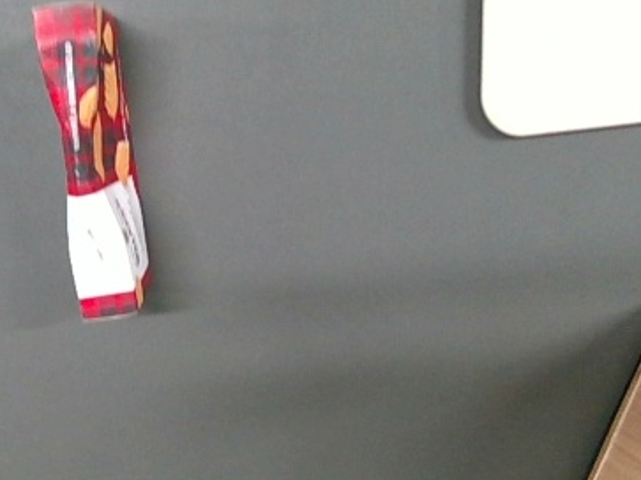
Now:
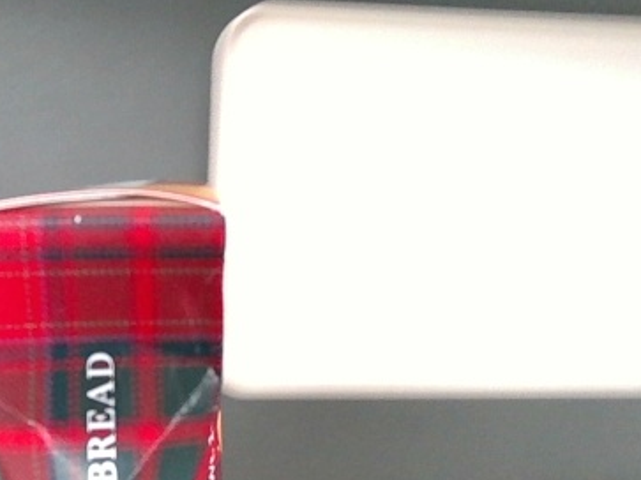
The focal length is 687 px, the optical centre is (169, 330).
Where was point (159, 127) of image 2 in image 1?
out of view
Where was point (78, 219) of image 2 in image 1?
out of view
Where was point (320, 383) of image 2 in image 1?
[601, 117]
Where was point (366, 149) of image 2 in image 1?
out of view
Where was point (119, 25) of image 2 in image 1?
out of view
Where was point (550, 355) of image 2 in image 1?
out of view
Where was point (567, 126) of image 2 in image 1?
out of view
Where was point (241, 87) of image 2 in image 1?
out of view
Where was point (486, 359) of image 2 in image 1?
out of view
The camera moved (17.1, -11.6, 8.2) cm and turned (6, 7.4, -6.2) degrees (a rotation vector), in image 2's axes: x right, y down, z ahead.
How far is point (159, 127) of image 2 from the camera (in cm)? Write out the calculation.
In image 1: out of view, so can't triangulate
Depth by eye ≈ 45.8 cm
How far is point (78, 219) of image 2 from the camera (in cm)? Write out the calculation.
In image 1: out of view, so can't triangulate
Depth by eye ≈ 9.6 cm
